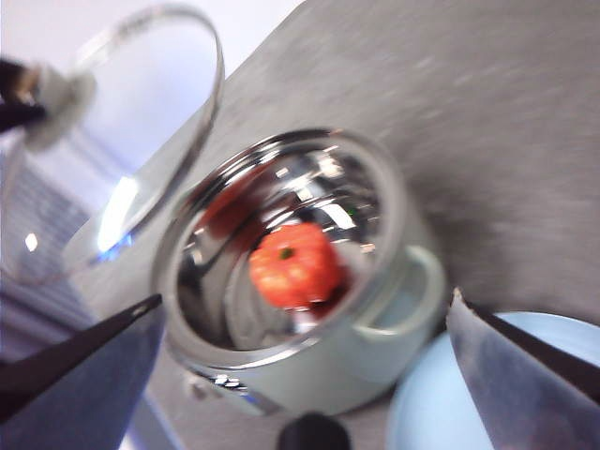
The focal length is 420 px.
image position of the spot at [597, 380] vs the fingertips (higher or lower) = lower
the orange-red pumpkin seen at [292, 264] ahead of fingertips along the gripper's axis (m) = 0.205
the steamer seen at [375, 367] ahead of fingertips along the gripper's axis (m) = 0.140
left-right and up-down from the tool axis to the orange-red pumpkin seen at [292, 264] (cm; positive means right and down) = [-1.2, 8.9]
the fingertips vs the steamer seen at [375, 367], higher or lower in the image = higher
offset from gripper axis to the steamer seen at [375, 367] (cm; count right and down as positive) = [5.1, 14.2]
